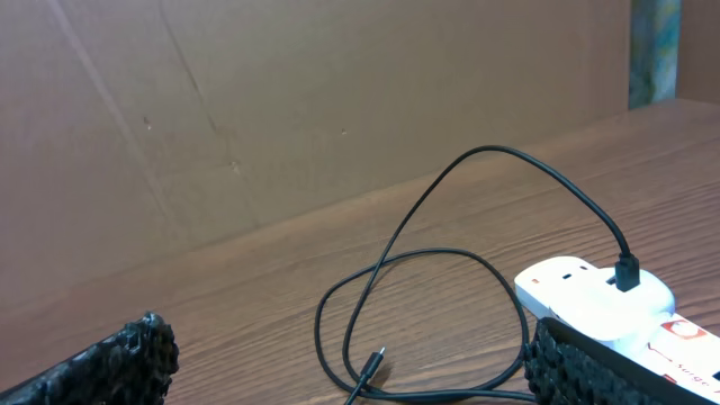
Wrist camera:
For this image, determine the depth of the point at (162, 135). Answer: 593 millimeters
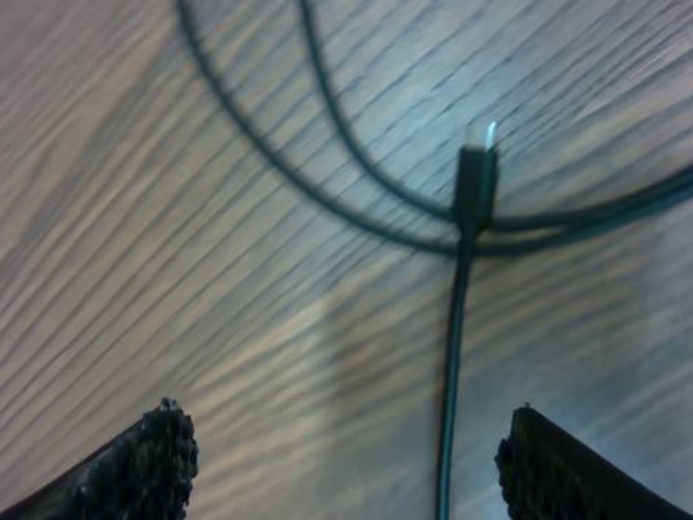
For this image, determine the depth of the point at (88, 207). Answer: 198 millimeters
